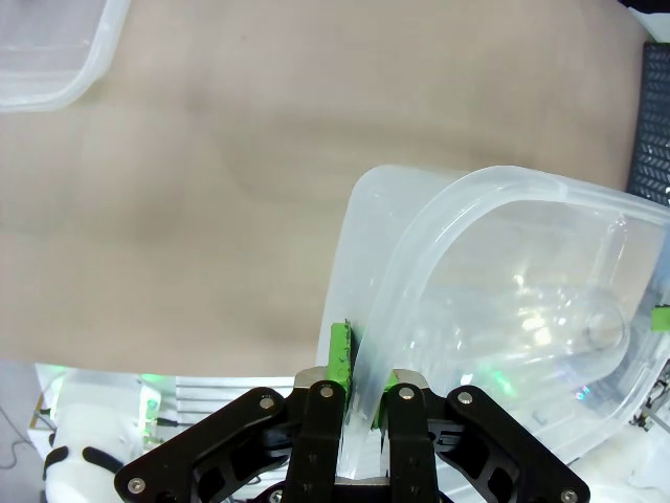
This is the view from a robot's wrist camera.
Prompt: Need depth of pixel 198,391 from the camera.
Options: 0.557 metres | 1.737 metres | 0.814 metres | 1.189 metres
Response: 0.557 metres

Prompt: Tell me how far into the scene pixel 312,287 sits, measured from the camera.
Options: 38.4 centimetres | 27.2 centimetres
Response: 38.4 centimetres

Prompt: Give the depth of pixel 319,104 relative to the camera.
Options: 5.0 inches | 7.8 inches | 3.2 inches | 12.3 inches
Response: 12.3 inches

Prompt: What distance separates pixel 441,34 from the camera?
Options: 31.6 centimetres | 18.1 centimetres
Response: 31.6 centimetres

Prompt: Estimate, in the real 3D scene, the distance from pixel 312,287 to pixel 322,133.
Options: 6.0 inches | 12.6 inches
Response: 6.0 inches

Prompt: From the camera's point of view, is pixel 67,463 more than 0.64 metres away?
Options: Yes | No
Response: No

